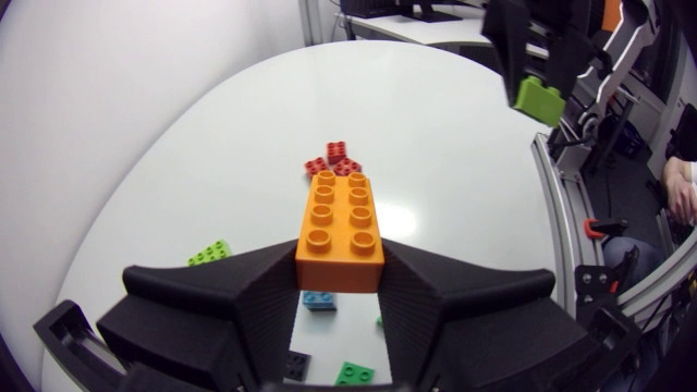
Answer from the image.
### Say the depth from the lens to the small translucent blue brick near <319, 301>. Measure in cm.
21.8

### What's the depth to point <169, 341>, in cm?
2.6

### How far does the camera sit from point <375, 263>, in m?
0.079

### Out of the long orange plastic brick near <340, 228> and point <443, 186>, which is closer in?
long orange plastic brick near <340, 228>

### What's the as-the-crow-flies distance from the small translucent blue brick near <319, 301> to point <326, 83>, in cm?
52.1

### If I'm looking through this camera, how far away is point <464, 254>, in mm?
269

